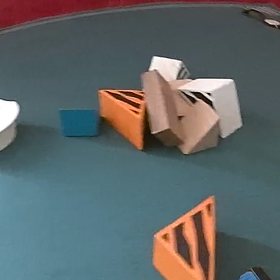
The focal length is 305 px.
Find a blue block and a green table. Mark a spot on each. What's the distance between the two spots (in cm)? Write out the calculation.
Blue block: pixel (79, 122), depth ≈ 23.5 cm
Green table: pixel (64, 209), depth ≈ 19.3 cm
Offset across the image ≈ 6.4 cm
Depth offset = 23.5 − 19.3 = 4.2 cm
Distance = √(offset across the image² + depth offset²) = √(6.4² + 4.2²) = 7.7 cm
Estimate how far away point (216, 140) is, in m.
0.219
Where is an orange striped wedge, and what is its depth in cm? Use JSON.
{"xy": [188, 254], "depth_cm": 13.1}
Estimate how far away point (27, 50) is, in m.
0.418
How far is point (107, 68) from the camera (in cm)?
33.8
